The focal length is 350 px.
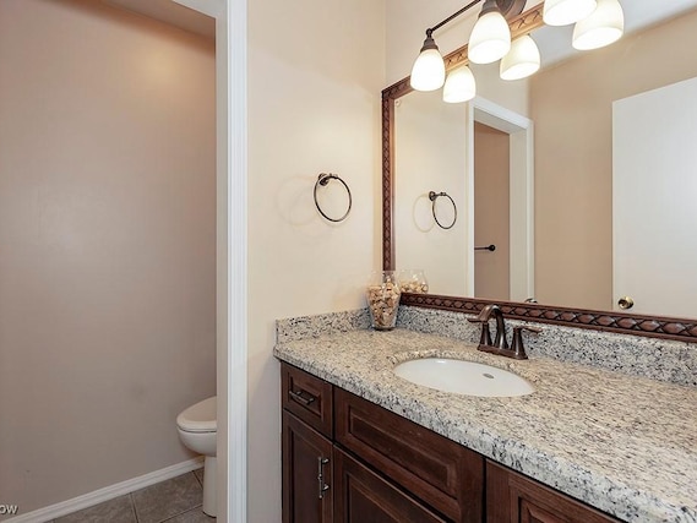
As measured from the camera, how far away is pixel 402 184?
1571 mm

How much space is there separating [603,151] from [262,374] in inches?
50.8

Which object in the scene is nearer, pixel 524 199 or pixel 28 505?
pixel 524 199

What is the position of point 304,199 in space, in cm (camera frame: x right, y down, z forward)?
(-17, -24, 134)

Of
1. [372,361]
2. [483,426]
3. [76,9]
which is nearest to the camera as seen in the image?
[483,426]

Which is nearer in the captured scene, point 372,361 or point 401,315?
point 372,361

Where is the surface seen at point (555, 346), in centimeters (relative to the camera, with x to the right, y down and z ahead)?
(61, 25, 105)

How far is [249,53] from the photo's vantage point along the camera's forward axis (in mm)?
1210

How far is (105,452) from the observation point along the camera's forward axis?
178 centimetres

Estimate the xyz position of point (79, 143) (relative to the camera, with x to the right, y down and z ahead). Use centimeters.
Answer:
(-135, -59, 172)

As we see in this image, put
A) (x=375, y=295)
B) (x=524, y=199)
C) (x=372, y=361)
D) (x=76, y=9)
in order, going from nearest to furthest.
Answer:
(x=372, y=361)
(x=524, y=199)
(x=375, y=295)
(x=76, y=9)

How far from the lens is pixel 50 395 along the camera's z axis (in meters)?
1.64

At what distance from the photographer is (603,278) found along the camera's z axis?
102cm

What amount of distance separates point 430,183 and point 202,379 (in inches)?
68.4

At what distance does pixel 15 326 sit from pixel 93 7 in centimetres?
161

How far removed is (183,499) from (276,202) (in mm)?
1631

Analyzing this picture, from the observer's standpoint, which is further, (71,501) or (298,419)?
(71,501)

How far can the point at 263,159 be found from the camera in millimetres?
1240

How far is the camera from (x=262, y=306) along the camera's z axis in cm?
123

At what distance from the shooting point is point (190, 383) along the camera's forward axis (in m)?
2.07

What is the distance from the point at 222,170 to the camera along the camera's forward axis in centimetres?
121

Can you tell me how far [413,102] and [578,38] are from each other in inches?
25.7

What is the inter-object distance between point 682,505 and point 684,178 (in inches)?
31.8
